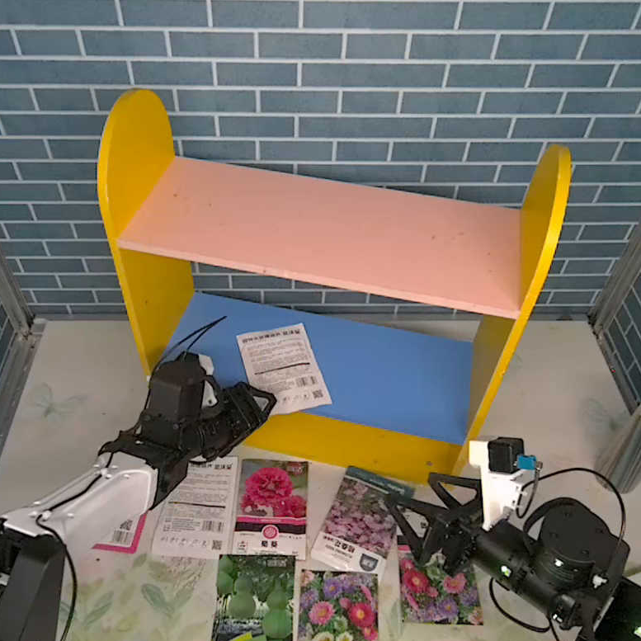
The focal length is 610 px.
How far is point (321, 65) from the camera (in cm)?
88.1
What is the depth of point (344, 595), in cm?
87.7
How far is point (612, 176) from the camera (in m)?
1.026
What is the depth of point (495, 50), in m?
0.869
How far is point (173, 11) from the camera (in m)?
0.827
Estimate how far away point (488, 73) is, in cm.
89.6
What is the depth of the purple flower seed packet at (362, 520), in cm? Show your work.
Edge pixels: (346, 565), (378, 475)
Real size ~ 15.7 cm
Size in pixels = sqrt((378 - 346)**2 + (565 - 475)**2) = 96 px
Distance = focal length * real size / size in pixels = 610 * 15.7 / 96 = 99.8 cm
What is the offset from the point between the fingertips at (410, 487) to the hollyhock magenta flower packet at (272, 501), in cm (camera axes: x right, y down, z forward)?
-16.7, 7.3, 27.3
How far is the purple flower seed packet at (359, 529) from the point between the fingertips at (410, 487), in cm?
26.0
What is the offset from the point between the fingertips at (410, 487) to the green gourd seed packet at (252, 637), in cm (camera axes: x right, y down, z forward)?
-19.0, 23.0, 13.1
